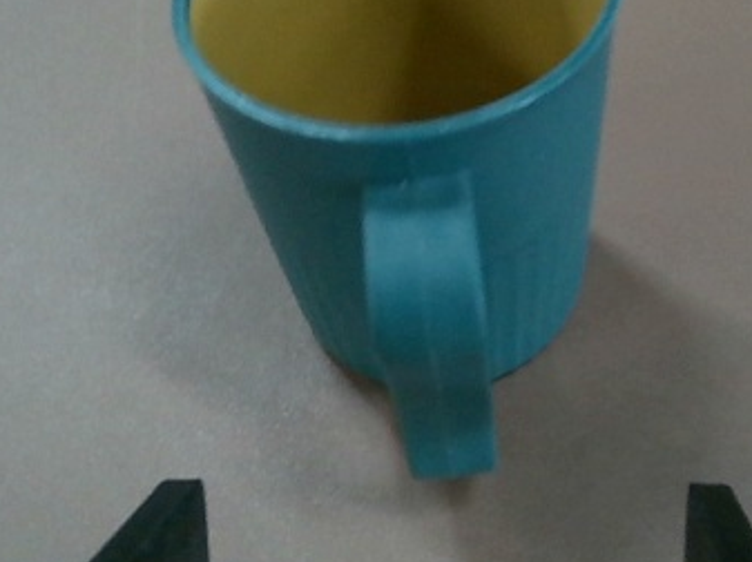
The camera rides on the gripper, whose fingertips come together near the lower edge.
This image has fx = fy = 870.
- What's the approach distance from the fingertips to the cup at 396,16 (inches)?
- 2 inches
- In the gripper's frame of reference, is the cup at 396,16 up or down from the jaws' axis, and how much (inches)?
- 4 inches up
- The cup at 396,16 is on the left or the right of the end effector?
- Left
